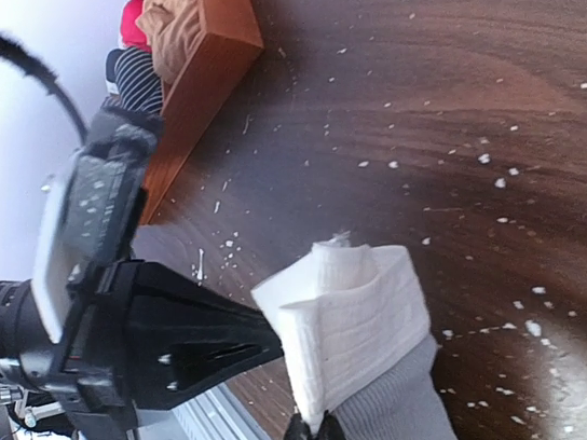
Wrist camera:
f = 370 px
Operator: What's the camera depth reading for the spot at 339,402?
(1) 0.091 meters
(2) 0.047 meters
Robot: 1
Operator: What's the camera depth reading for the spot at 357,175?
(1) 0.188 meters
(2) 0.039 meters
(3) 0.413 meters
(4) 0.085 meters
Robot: 1
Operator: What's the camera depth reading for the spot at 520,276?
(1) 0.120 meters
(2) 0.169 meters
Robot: 1
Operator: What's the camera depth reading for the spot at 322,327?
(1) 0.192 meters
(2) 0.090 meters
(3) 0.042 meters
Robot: 2
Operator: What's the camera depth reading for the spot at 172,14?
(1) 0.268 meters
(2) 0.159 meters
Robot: 1
